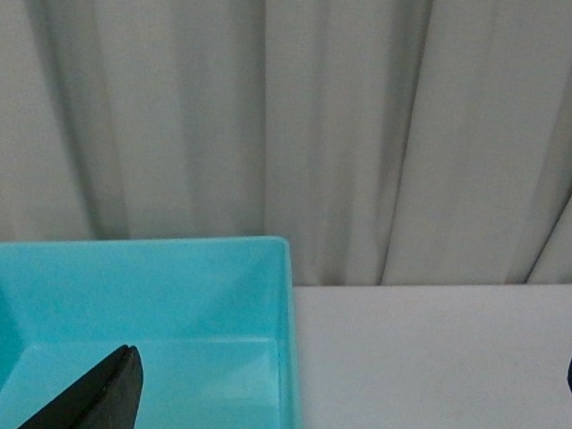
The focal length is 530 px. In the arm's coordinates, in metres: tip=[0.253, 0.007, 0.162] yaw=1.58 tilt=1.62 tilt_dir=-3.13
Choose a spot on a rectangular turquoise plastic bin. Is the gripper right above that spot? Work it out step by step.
Rectangular turquoise plastic bin: pixel (31, 313)
Where the gripper would land: below the picture
Error right in the picture ≈ -0.228 m
Error up in the picture ≈ 0.287 m
Picture right, in the arm's axes = (cos(yaw), sin(yaw)) = (cos(1.58), sin(1.58)) = (-0.009, 1.000)
Picture up, in the arm's axes = (-sin(yaw), cos(yaw)) = (-1.000, -0.009)
Move = error right · picture right + error up · picture up = -0.228 · (-0.009, 1.000) + 0.287 · (-1.000, -0.009) = (-0.285, -0.231) m
New position = tip + move = (0.253, 0.007) + (-0.285, -0.231) = (-0.032, -0.224) m
Length of the move = √((-0.285)² + (-0.231)²) = 0.367 m
Lined up (within 0.02 m)? 0.367 ≥ 0.02, so no
